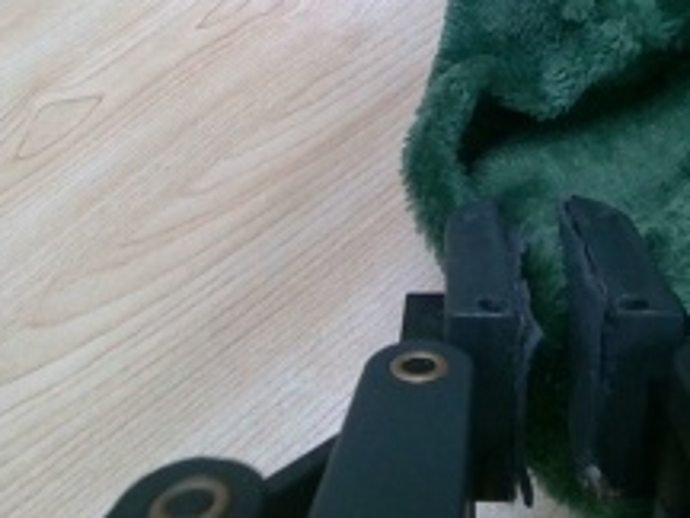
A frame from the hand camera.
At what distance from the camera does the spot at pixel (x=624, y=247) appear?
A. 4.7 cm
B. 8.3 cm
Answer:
B
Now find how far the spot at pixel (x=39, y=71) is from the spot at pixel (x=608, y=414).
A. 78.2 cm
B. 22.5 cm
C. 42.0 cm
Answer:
B
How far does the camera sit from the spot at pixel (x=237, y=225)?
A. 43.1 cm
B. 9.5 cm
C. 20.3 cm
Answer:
C
